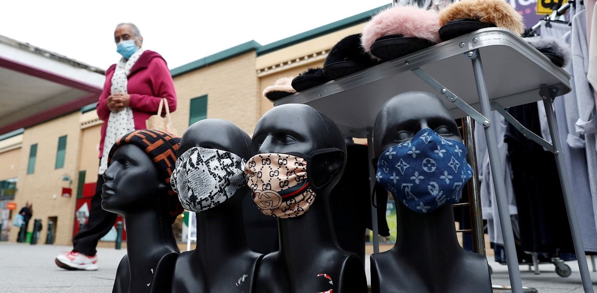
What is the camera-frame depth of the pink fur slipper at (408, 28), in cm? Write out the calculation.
Edges: (360, 38), (439, 18)
Actual span across the view ~ 29.6 cm
Span in pixels = sqrt((439 - 360)**2 + (38 - 18)**2) = 81 px
Focal length ~ 410 px
Distance = focal length * actual span / span in pixels = 410 * 29.6 / 81 = 149.8 cm
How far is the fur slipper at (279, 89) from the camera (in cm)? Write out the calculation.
Edges: (262, 91), (293, 79)
Actual span across the view ~ 18.1 cm
Span in pixels = sqrt((293 - 262)**2 + (91 - 79)**2) = 33 px
Distance = focal length * actual span / span in pixels = 410 * 18.1 / 33 = 224.9 cm
